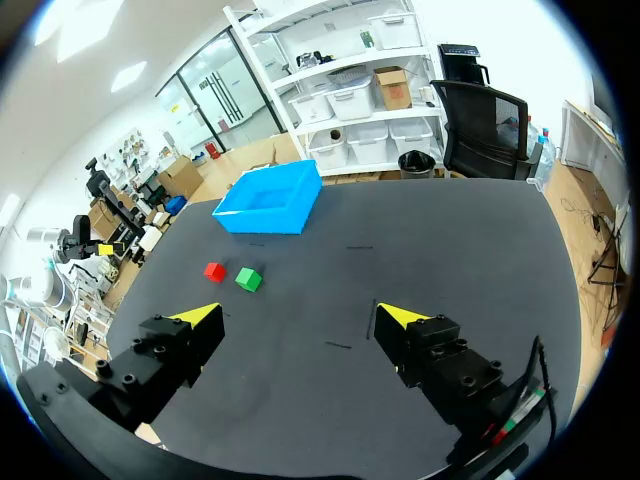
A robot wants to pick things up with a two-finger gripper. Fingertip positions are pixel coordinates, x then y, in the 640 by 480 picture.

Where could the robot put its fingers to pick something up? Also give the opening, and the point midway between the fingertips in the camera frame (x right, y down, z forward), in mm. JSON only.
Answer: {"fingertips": [[208, 284], [225, 262]], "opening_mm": 63, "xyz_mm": [-196, 86, 422]}

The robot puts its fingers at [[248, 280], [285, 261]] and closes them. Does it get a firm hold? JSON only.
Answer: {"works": false, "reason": "finger_hits_object"}

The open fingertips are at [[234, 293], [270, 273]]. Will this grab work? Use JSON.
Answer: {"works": true}

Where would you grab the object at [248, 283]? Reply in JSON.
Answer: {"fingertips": [[245, 299], [258, 266]]}

